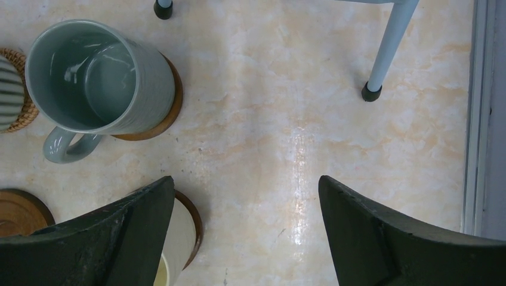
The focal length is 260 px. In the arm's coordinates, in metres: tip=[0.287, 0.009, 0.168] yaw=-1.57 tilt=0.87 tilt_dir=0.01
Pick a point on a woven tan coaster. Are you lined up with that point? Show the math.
Woven tan coaster: pixel (27, 116)
Spot straight below the gripper: (249, 161)
Error right in the picture ≈ -0.258 m
Error up in the picture ≈ 0.050 m
Picture right, in the arm's axes = (cos(yaw), sin(yaw)) = (cos(-1.57), sin(-1.57)) = (0.001, -1.000)
Picture up, in the arm's axes = (-sin(yaw), cos(yaw)) = (1.000, 0.001)
Move = error right × picture right + error up × picture up = -0.258 × (0.001, -1.000) + 0.050 × (1.000, 0.001) = (0.050, 0.258) m
Goal = tip + move = (0.287, 0.009) + (0.050, 0.258) = (0.337, 0.267) m
Distance to move = √(0.050² + 0.258²) = 0.263 m
Lined up (within 0.02 m)? 0.263 ≥ 0.02, so no
